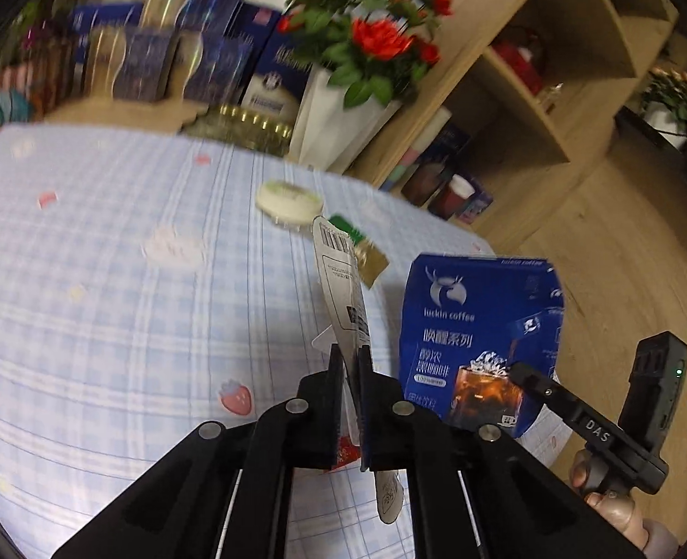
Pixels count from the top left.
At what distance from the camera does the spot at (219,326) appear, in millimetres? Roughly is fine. It's roughly 221 mm from the lens.
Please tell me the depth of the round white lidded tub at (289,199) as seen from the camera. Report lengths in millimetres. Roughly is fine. Maybe 316 mm.
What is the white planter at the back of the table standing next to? It is standing next to a wooden shelf unit.
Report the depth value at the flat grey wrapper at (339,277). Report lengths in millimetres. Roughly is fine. Close to 132 mm.
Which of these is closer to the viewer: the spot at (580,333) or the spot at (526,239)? The spot at (580,333) is closer.
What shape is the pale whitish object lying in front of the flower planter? Round and flattish
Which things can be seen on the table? A blue coffee package, a round whitish object, a green and tan item, a thin grey packet, a potted plant, a glass dish and some boxes
